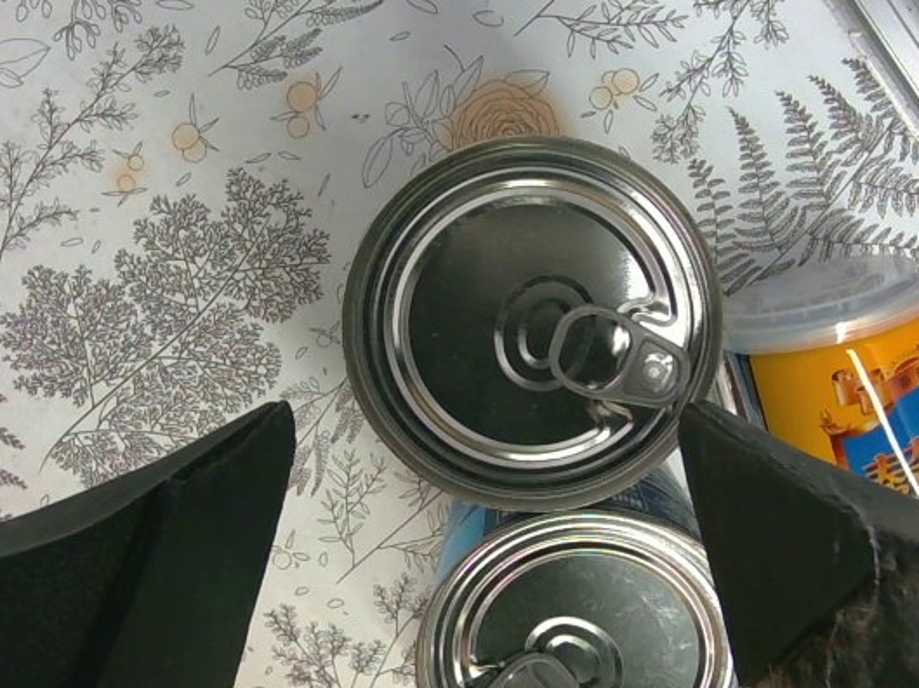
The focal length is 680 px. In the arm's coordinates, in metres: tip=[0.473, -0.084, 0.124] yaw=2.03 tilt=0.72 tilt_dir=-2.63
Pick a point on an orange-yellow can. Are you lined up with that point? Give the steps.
Orange-yellow can: pixel (841, 363)
Going straight down, the gripper lands at: (490, 402)
Gap right in the picture ≈ 0.099 m
Gap up in the picture ≈ 0.000 m
Picture right, in the arm's axes = (cos(yaw), sin(yaw)) = (cos(2.03), sin(2.03)) = (-0.443, 0.896)
Picture up, in the arm's axes = (-sin(yaw), cos(yaw)) = (-0.896, -0.443)
Move = gap right * picture right + gap up * picture up = 0.099 * (-0.443, 0.896) + 0.000 * (-0.896, -0.443) = (-0.044, 0.089) m
Target = tip + move = (0.473, -0.084) + (-0.044, 0.089) = (0.429, 0.005) m
Distance to move = sqrt((-0.044)^2 + 0.089^2) = 0.099 m
Lined up (within 0.02 m)? 0.099 >= 0.02, so no
